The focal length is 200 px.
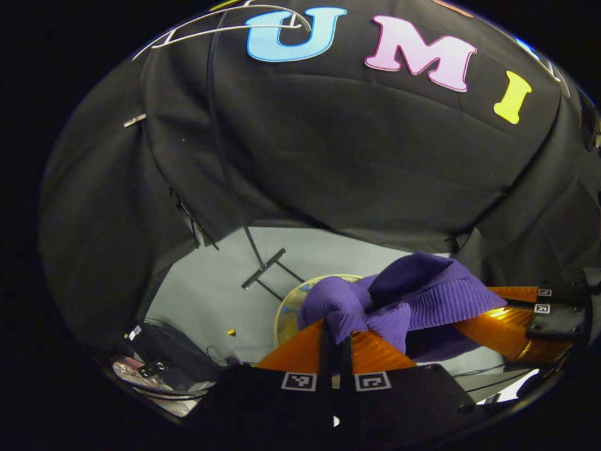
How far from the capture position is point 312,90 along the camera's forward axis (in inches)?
19.06

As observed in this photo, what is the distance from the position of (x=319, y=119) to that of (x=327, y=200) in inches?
16.29

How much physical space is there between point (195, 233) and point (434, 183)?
1.425 m

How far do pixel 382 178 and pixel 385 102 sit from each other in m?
0.328

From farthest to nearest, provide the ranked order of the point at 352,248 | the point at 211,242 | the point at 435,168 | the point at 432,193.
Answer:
the point at 211,242, the point at 352,248, the point at 432,193, the point at 435,168

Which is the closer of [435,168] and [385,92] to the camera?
[385,92]

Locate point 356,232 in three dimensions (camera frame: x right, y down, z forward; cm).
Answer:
(28.4, 3.8, 98.8)

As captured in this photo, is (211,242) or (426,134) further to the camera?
(211,242)

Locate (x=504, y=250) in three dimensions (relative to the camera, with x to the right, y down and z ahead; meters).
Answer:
(0.810, 0.115, 0.484)

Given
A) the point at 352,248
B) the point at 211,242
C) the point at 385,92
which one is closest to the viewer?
the point at 385,92

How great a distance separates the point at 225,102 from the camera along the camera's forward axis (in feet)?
1.854

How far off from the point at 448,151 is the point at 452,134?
0.078m

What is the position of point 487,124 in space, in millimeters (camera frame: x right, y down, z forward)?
(610, -412, 363)

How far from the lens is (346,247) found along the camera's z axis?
3.456 ft

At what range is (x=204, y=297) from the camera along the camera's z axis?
102.8 centimetres

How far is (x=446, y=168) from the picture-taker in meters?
0.560

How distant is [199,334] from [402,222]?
1272 mm

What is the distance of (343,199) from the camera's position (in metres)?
0.844

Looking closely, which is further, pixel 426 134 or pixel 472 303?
pixel 426 134

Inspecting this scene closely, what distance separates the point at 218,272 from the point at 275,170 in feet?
2.523

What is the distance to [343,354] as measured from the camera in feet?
0.271

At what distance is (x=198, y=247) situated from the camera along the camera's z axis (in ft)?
4.367

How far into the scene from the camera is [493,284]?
20.95 inches
